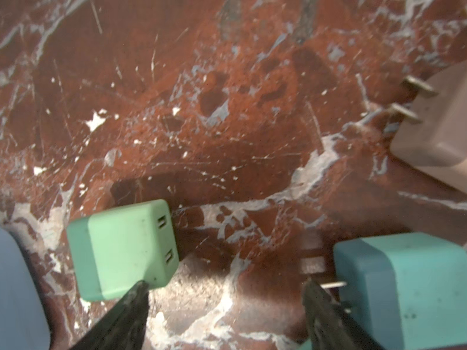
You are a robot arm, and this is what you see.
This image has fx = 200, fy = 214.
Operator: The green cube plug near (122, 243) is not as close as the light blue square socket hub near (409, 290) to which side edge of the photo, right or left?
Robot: right
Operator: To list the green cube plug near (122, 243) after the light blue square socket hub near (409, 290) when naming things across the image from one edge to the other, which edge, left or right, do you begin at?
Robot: right
